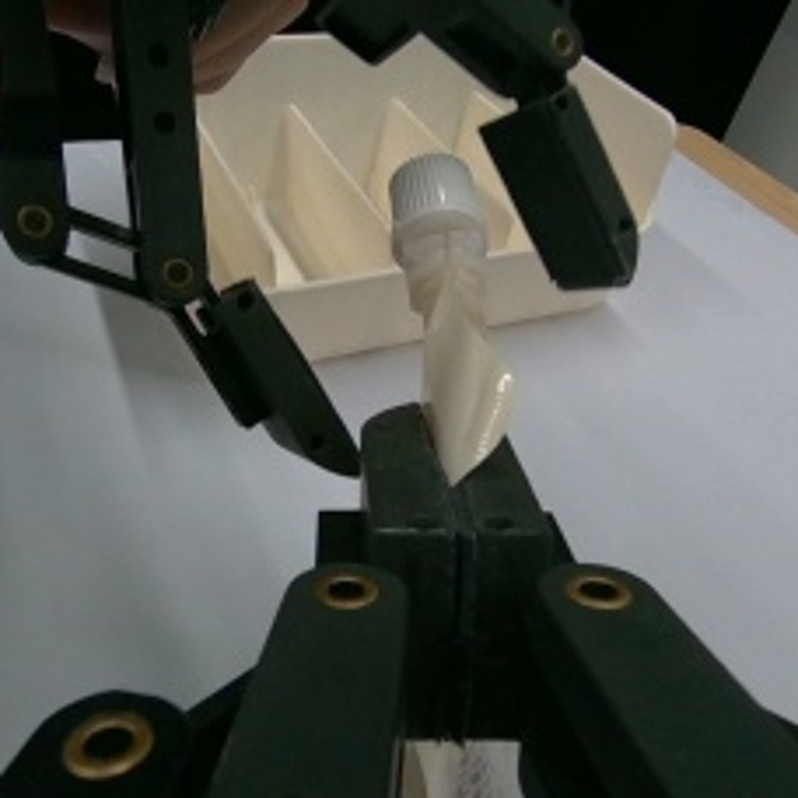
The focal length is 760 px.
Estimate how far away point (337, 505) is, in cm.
27.6
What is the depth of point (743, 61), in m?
1.448
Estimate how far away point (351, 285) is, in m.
0.296
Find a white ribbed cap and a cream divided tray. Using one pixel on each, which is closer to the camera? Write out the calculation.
White ribbed cap: pixel (428, 183), depth ≈ 12.4 cm
Cream divided tray: pixel (400, 120), depth ≈ 39.6 cm
Compare the depths: 12.4 < 39.6
Answer: white ribbed cap
